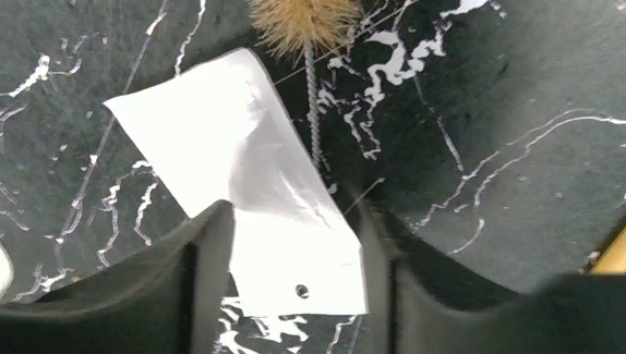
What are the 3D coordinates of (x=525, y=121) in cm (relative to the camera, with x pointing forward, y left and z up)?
(12.2, -5.5, 1.5)

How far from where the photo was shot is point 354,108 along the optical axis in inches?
5.23

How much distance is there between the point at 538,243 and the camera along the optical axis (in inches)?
5.62

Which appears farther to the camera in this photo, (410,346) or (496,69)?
(496,69)

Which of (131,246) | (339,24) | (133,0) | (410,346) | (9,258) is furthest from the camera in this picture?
(9,258)

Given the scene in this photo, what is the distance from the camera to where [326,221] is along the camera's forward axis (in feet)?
0.519

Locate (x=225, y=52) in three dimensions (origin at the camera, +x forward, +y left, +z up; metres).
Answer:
(0.133, 0.025, 0.035)

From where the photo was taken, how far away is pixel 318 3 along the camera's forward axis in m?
0.099

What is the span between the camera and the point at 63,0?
0.138 meters

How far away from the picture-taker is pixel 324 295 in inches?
7.12

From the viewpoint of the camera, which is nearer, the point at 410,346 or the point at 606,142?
the point at 410,346

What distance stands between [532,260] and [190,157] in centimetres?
11.4

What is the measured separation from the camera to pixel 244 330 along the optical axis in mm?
212

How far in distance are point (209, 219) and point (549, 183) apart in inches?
3.65

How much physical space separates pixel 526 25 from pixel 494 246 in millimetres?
70

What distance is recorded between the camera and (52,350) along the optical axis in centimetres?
5.0

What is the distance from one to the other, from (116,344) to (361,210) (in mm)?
91

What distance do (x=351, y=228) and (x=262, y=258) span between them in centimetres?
3.8

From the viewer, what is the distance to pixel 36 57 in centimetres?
15.3

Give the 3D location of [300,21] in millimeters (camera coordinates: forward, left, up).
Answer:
(104, 3, 35)

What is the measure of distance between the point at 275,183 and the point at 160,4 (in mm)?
63

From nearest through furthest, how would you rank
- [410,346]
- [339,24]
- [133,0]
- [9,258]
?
[410,346], [339,24], [133,0], [9,258]

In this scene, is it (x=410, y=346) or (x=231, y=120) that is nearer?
(x=410, y=346)
